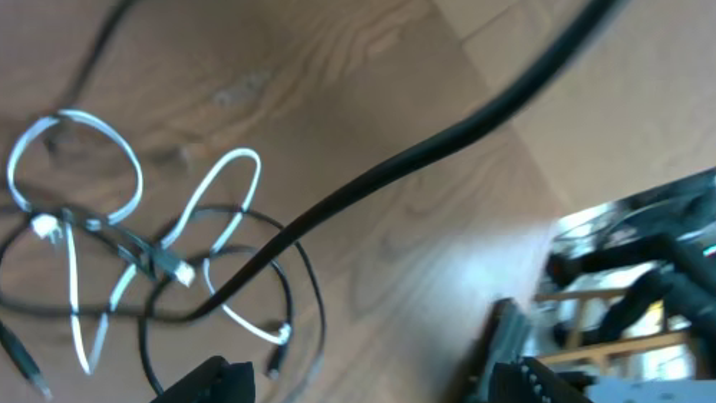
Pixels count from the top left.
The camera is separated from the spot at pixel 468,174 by 73 centimetres.
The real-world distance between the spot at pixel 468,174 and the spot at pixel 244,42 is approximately 39 centimetres.
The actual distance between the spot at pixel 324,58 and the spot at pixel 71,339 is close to 42 centimetres.
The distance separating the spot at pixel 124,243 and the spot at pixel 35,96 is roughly 13 centimetres.
